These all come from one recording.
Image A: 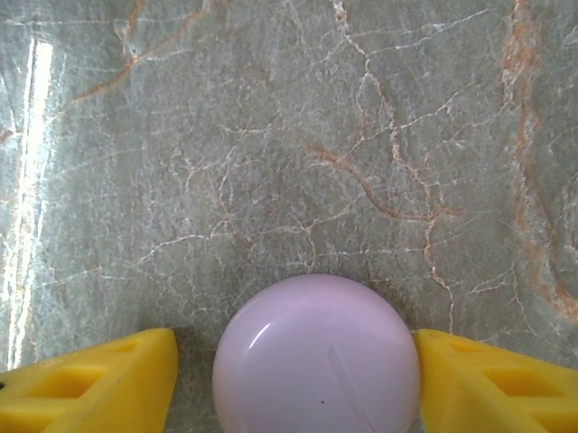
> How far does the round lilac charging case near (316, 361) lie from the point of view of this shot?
76 millimeters
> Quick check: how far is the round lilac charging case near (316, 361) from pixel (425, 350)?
29 millimeters
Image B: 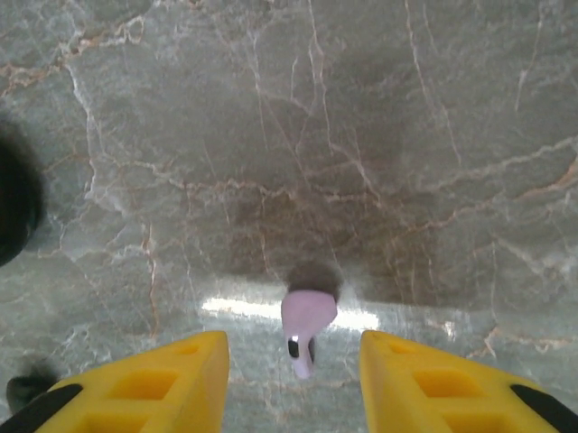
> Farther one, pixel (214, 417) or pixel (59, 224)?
pixel (59, 224)
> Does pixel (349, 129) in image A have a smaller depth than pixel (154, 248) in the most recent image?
yes
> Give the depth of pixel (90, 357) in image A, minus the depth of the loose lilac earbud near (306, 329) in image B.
-26 millimeters
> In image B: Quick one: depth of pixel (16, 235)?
106 millimeters
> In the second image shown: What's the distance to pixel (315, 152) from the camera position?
97 millimeters
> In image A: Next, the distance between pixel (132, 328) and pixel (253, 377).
38 millimeters
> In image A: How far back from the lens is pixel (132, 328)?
93 millimeters
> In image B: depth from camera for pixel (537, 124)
86 millimeters
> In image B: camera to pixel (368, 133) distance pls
93 millimeters
